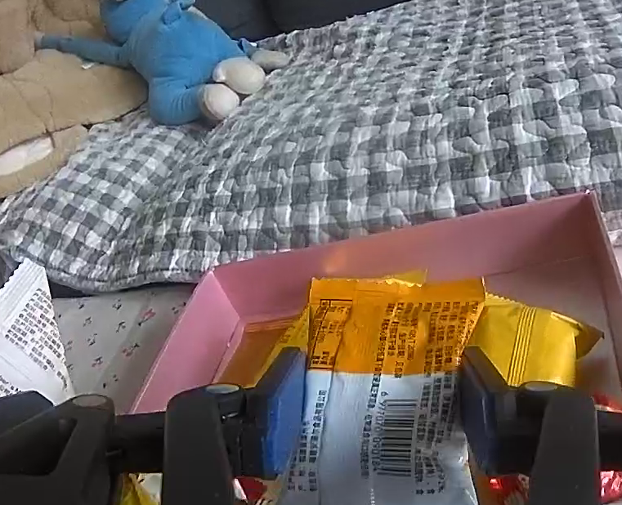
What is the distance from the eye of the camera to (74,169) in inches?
25.87

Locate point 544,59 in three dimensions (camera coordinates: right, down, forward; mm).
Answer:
(173, -145, 415)

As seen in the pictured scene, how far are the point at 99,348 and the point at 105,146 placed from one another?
1.057 ft

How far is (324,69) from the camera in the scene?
0.67 meters

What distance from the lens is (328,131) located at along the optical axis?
1.569ft

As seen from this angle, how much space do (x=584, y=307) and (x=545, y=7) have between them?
372mm

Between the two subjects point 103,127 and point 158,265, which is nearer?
point 158,265

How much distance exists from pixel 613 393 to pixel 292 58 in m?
0.63

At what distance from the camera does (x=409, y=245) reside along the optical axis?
1.183ft

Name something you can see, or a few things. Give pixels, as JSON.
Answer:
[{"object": "single pink box", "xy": [617, 311]}]

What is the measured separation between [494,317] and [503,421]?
17.3 centimetres

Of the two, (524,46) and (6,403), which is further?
(524,46)

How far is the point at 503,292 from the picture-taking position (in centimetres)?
34.0

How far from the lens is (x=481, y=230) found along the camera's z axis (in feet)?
1.12

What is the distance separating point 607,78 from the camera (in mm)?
355

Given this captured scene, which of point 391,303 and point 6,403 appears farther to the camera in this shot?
point 6,403

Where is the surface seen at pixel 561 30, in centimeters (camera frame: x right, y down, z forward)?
(21.1, -19.0, 46.5)

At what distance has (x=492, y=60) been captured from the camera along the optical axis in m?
0.47
